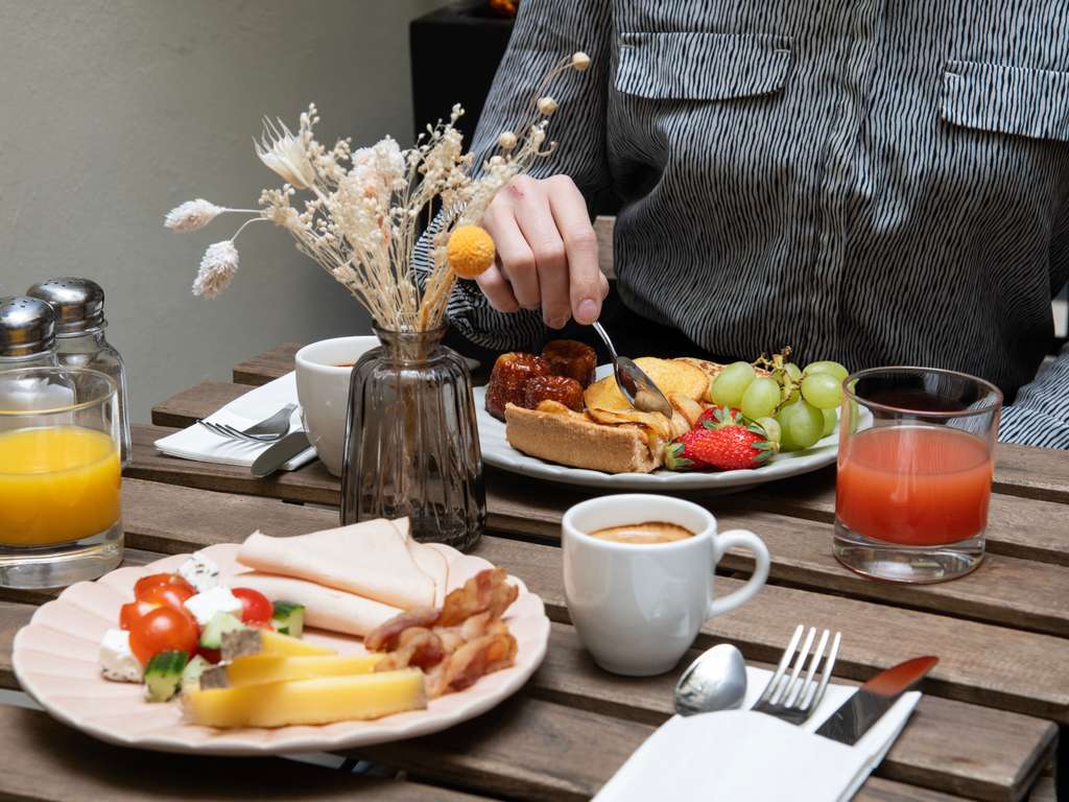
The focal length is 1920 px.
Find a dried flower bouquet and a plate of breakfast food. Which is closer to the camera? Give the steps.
Dried flower bouquet: pixel (382, 207), depth ≈ 91.5 cm
Plate of breakfast food: pixel (285, 642), depth ≈ 79.1 cm
Compare the depths: 79.1 < 91.5
Closer: plate of breakfast food
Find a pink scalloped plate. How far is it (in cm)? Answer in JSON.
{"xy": [162, 727], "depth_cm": 76.9}
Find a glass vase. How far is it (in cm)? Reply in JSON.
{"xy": [413, 441], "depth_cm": 95.8}
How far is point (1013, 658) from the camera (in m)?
0.859
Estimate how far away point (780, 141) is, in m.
1.278
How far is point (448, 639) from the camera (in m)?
0.806
